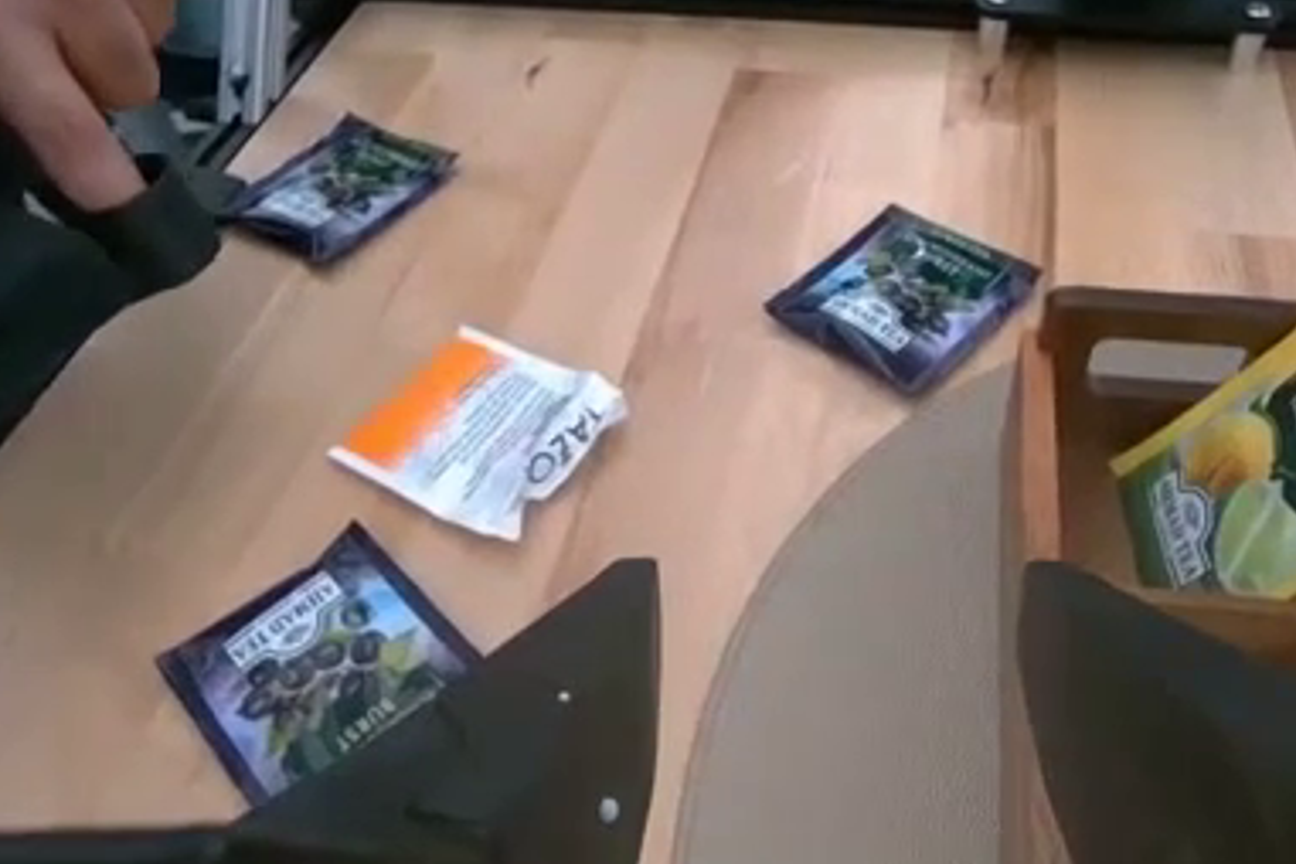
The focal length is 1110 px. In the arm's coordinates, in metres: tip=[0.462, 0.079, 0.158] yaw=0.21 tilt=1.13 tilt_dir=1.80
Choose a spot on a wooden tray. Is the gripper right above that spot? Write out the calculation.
Wooden tray: pixel (1080, 416)
Spot straight below the gripper: below the picture
Offset right in the picture ~ 0.073 m
Offset up in the picture ~ 0.148 m
Picture right, in the arm's axes = (cos(yaw), sin(yaw)) = (cos(0.21), sin(0.21)) = (0.978, 0.208)
Picture up, in the arm's axes = (-sin(yaw), cos(yaw)) = (-0.208, 0.978)
Move = offset right * picture right + offset up * picture up = 0.073 * (0.978, 0.208) + 0.148 * (-0.208, 0.978) = (0.041, 0.160) m
New position = tip + move = (0.462, 0.079) + (0.041, 0.160) = (0.503, 0.239) m
Length of the move = sqrt(0.041**2 + 0.160**2) = 0.165 m
Lined up (within 0.02 m)? 0.165 >= 0.02, so no
